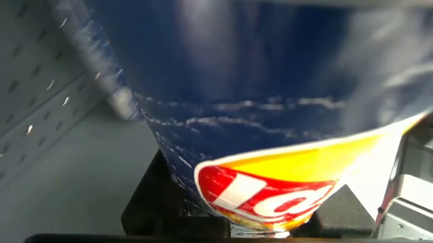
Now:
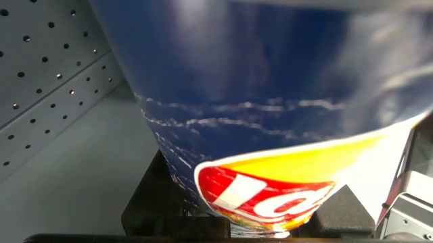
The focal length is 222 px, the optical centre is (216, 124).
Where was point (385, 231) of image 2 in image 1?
[381, 236]
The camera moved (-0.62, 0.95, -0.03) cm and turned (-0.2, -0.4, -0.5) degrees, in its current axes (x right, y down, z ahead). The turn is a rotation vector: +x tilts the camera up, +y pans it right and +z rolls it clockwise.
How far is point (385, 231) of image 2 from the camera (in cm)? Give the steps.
In image 1: (381, 236)
Lens distortion: small
Without the rotation = (381, 236) rotated by (0.2, 0.4, 0.5) degrees = (382, 237)
Shift in y = 237 - 231 = 6 px, too small to triangulate
Depth by eye ≈ 39.5 cm
